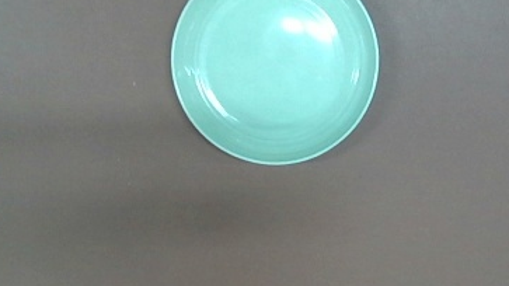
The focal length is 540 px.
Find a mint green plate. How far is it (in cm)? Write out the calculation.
Position in the image: (274, 39)
Endpoints: (171, 60), (377, 60)
Apparent size = 377 - 171 = 206 px
Actual size ≈ 20.0 cm
Distance from the camera = focal length × actual size / apparent size = 540 × 20.0 / 206 = 52.4 cm
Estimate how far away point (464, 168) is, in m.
0.55
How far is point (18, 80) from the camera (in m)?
0.55
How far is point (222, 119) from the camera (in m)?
0.55
